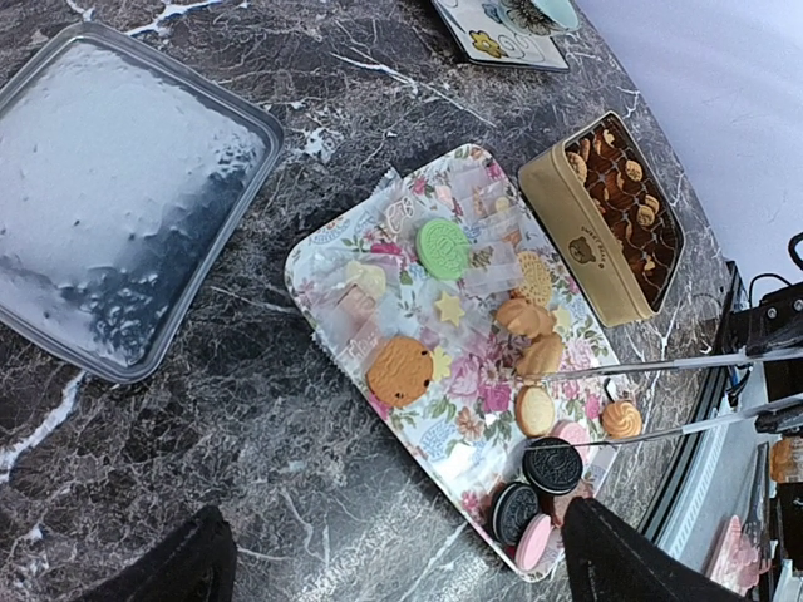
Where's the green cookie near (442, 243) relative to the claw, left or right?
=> Should be right.
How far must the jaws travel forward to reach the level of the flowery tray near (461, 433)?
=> That'd be 15 centimetres.
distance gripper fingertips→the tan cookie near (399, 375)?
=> approx 16 centimetres
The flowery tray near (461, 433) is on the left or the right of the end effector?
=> For the flowery tray near (461, 433), it's right.
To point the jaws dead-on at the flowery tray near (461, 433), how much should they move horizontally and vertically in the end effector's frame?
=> Move the gripper 4 centimetres to the right and 10 centimetres down.
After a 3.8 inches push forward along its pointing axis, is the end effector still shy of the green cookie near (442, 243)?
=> Yes
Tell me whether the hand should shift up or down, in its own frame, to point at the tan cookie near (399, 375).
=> In the gripper frame, the vertical direction toward the tan cookie near (399, 375) is down.
